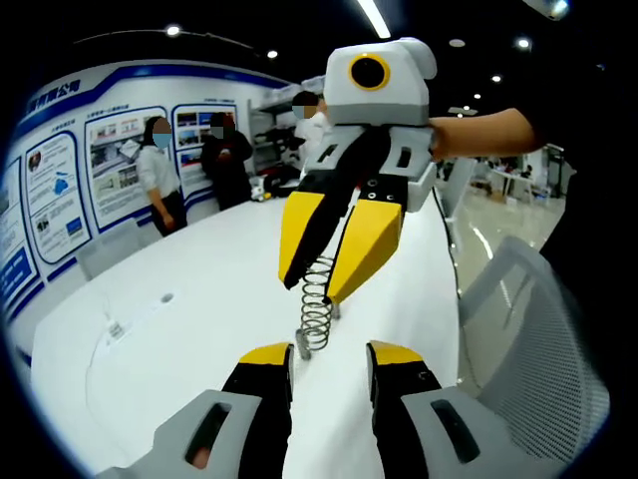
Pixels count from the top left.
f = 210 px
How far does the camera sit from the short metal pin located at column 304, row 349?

Approximately 25.9 cm

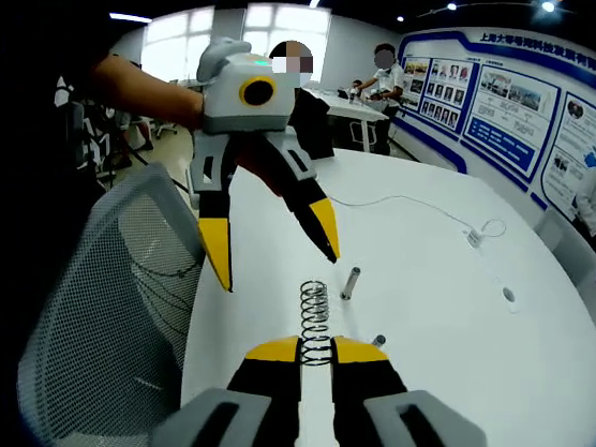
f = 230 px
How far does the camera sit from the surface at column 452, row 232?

Approximately 47.1 cm

